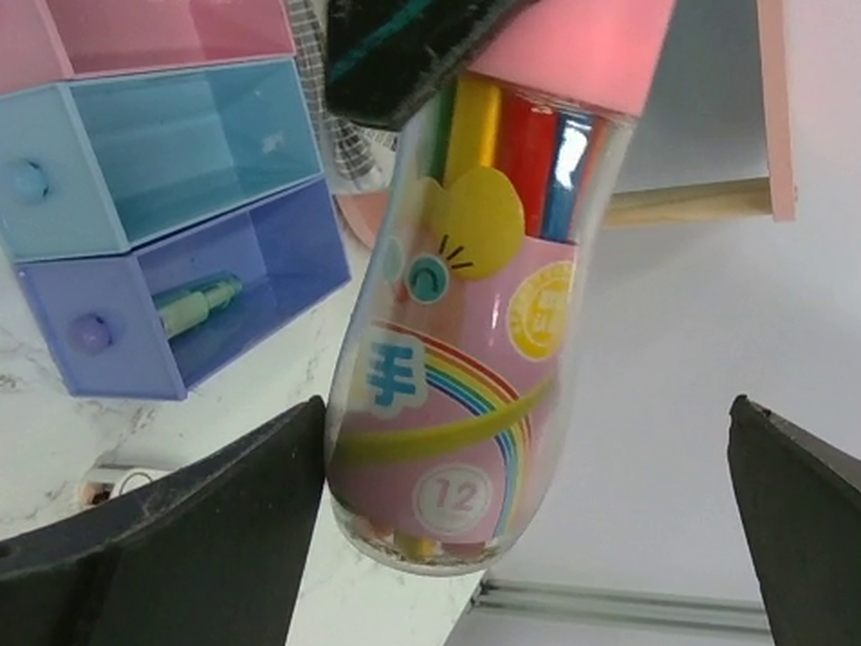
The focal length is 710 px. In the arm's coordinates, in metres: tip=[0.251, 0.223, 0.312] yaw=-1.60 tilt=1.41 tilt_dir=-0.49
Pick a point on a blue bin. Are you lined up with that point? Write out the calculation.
Blue bin: pixel (87, 168)
Where the gripper would land if lowered straight down: left of the image
Offset right in the image ~ 0.057 m
Offset up in the image ~ 0.118 m
Image right, in the arm's axes = (cos(yaw), sin(yaw)) = (cos(-1.60), sin(-1.60)) = (-0.029, -1.000)
Image up, in the arm's axes = (-sin(yaw), cos(yaw)) = (1.000, -0.029)
Move = offset right * image right + offset up * image up = 0.057 * (-0.029, -1.000) + 0.118 * (1.000, -0.029) = (0.116, -0.060) m
New position = tip + move = (0.251, 0.223) + (0.116, -0.060) = (0.367, 0.163) m
Length of the move = sqrt(0.116**2 + (-0.060)**2) = 0.131 m
Lined up (within 0.02 m)? 0.131 >= 0.02, so no
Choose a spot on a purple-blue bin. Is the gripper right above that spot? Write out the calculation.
Purple-blue bin: pixel (94, 305)
Where the gripper would land if lowered straight down: left of the image
Offset right in the image ~ 0.092 m
Offset up in the image ~ 0.067 m
Image right, in the arm's axes = (cos(yaw), sin(yaw)) = (cos(-1.60), sin(-1.60)) = (-0.029, -1.000)
Image up, in the arm's axes = (-sin(yaw), cos(yaw)) = (1.000, -0.029)
Move = offset right * image right + offset up * image up = 0.092 * (-0.029, -1.000) + 0.067 * (1.000, -0.029) = (0.064, -0.094) m
New position = tip + move = (0.251, 0.223) + (0.064, -0.094) = (0.315, 0.129) m
Length of the move = sqrt(0.064**2 + (-0.094)**2) = 0.114 m
Lined up (within 0.02 m)? 0.114 >= 0.02, so no
